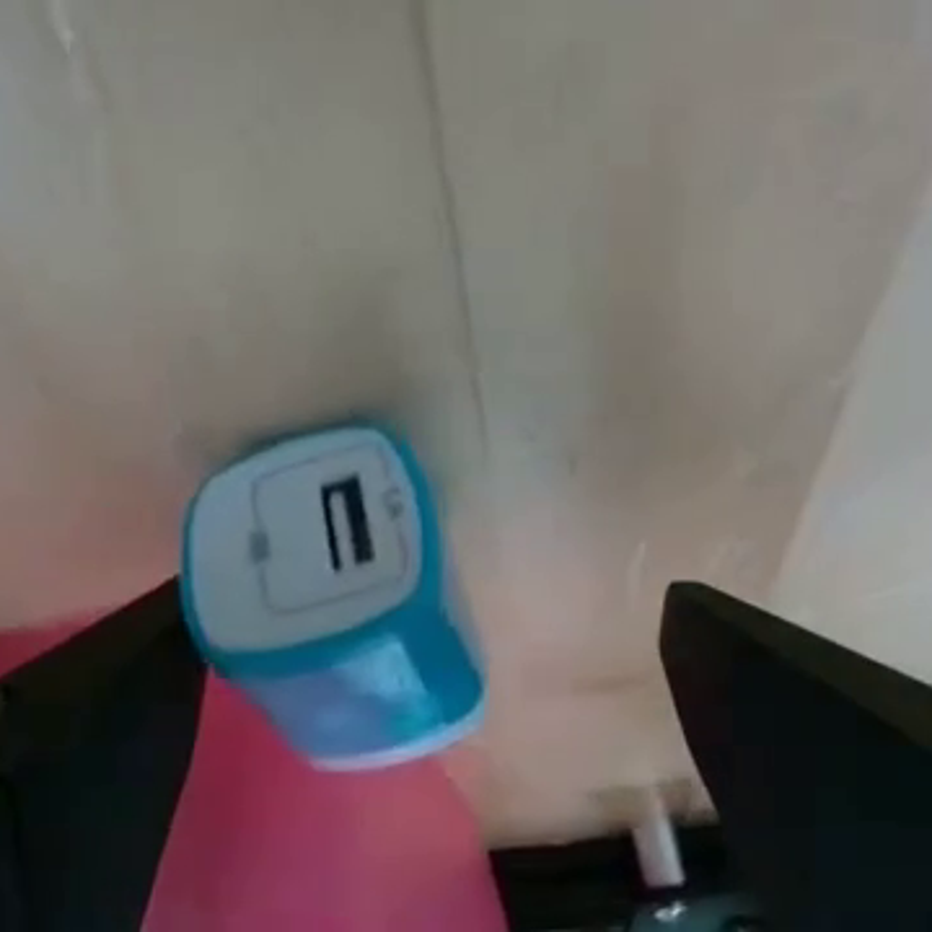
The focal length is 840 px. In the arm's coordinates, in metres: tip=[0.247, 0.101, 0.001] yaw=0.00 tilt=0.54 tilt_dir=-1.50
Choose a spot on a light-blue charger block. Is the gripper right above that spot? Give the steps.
Light-blue charger block: pixel (322, 596)
Going straight down, the gripper lands at: (441, 613)
Gap right in the picture ≈ -0.015 m
Gap up in the picture ≈ 0.022 m
Picture right, in the arm's axes = (cos(yaw), sin(yaw)) = (cos(0.00), sin(0.00)) = (1.000, 0.000)
Picture up, in the arm's axes = (-sin(yaw), cos(yaw)) = (0.000, 1.000)
Move = gap right × picture right + gap up × picture up = -0.015 × (1.000, 0.000) + 0.022 × (0.000, 1.000) = (-0.015, 0.022) m
Goal = tip + move = (0.247, 0.101) + (-0.015, 0.022) = (0.232, 0.123) m
Length of the move = √((-0.015)² + 0.022²) = 0.027 m
Lined up (within 0.02 m)? 0.027 ≥ 0.02, so no
